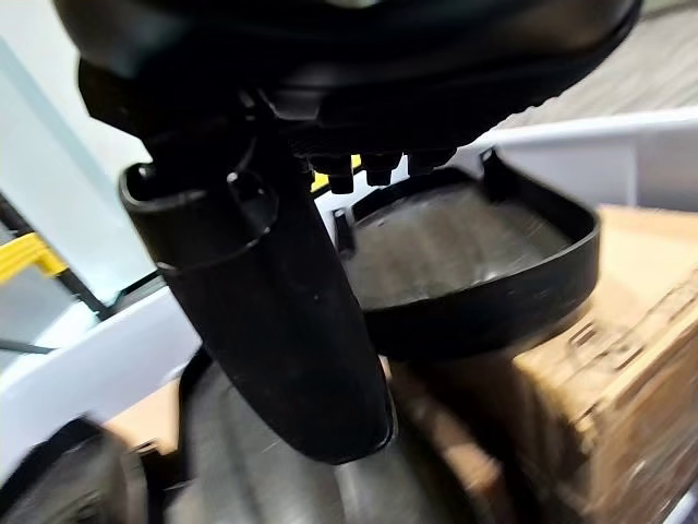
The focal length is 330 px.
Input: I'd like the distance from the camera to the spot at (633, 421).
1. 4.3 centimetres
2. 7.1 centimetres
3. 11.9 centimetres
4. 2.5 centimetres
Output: 3
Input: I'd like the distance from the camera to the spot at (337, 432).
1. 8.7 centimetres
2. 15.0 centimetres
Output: 1
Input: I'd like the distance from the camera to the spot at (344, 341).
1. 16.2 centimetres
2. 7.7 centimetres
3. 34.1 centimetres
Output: 2
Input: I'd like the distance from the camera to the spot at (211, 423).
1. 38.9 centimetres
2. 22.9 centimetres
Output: 2
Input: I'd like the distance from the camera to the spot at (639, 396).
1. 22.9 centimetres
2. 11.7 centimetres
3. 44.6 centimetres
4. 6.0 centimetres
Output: 2
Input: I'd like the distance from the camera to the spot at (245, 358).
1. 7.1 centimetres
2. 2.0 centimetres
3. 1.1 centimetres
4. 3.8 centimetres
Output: 1
